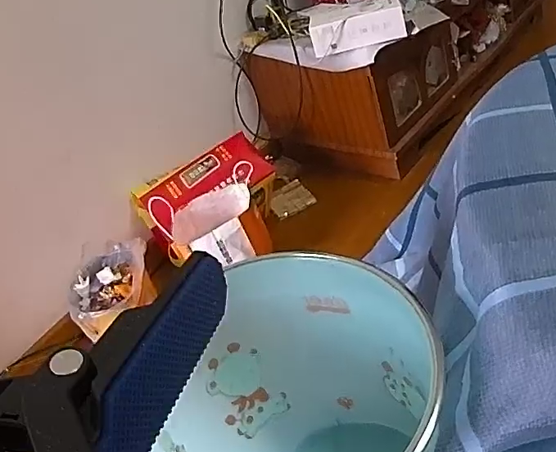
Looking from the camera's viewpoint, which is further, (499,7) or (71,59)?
(499,7)

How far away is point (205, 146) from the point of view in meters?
1.518

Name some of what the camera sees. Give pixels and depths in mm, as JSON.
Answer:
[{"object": "blue checked tablecloth", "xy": [549, 315], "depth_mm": 249}, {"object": "pale blue bin", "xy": [295, 405], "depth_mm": 480}]

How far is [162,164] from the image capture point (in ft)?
4.717

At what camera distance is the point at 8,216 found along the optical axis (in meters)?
1.164

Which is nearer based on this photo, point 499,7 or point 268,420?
point 268,420

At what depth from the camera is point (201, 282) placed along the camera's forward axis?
11.5 cm

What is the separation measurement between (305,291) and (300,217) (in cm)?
103.4

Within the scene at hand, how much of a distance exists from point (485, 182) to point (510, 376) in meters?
0.163

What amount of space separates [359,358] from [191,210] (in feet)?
2.672

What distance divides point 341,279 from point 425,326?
0.093 m

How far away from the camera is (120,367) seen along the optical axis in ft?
0.283

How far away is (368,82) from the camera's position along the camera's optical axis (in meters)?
1.239

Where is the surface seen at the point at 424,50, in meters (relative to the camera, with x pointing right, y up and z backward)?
(0.420, 0.512, -1.367)

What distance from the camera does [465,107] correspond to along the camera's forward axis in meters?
1.578

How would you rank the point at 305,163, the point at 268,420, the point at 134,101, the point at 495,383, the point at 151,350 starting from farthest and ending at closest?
1. the point at 305,163
2. the point at 134,101
3. the point at 268,420
4. the point at 495,383
5. the point at 151,350

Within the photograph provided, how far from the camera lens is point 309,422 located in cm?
48.9

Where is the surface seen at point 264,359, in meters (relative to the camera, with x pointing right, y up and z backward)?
(-0.017, -0.119, -0.445)
